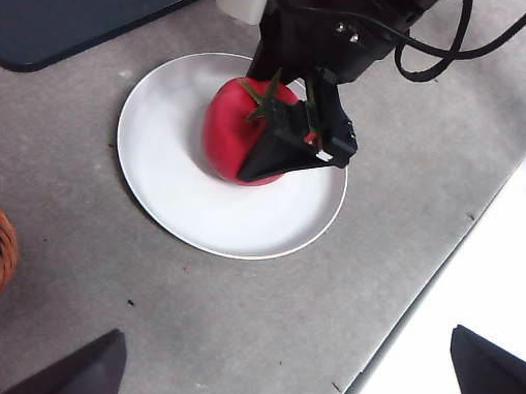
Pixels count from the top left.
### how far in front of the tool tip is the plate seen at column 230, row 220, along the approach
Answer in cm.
Counting only the direction the gripper points, the plate is ahead of the jaw tips by 23.9 centimeters.

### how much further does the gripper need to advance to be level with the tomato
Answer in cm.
The tomato lies ahead of the gripper tips, along the gripper axis, by 22.5 centimeters.

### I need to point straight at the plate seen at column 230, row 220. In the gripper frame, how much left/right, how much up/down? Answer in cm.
The alignment correction needed for the plate seen at column 230, row 220 in the gripper's own frame is 4.7 centimeters to the left and 5.2 centimeters down.

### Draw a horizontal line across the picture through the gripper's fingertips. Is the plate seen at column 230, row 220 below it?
No.

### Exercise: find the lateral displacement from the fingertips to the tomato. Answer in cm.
Centering the tool tip on the tomato calls for a sideways translation of 4.2 centimeters to the left.

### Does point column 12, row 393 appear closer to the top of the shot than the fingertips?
No.

